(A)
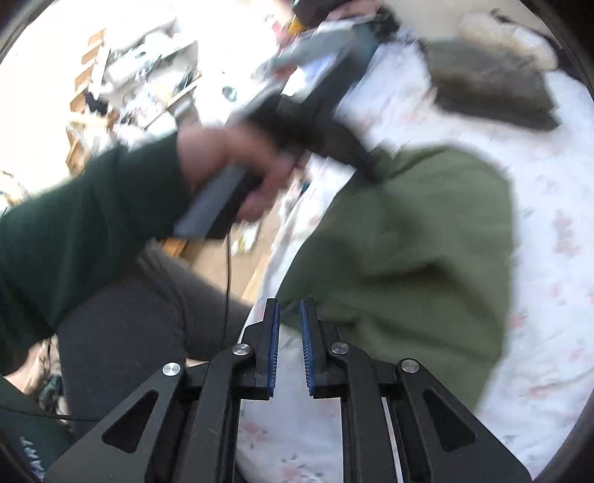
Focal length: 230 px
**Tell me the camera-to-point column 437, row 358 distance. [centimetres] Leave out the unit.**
12.8

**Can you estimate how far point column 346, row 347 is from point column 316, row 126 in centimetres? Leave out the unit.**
13.7

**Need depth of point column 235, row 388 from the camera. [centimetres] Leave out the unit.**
6.4

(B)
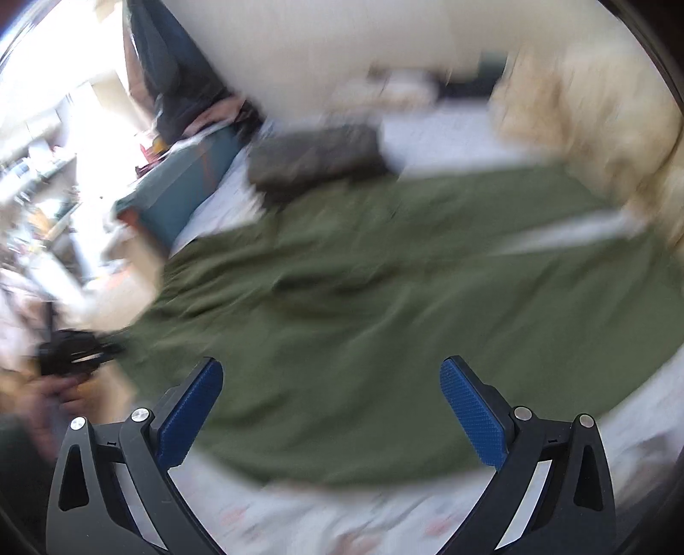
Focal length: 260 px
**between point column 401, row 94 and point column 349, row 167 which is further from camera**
point column 401, row 94

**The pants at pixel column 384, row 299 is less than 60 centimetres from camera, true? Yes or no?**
Yes

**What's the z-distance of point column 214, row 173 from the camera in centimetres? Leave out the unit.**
83.3

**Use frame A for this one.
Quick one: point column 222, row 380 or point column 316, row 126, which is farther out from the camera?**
point column 316, row 126

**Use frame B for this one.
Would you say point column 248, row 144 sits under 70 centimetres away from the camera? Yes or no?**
No

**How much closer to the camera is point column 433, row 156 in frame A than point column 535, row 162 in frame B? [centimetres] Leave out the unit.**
19.5

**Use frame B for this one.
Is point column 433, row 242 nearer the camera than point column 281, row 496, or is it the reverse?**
point column 281, row 496

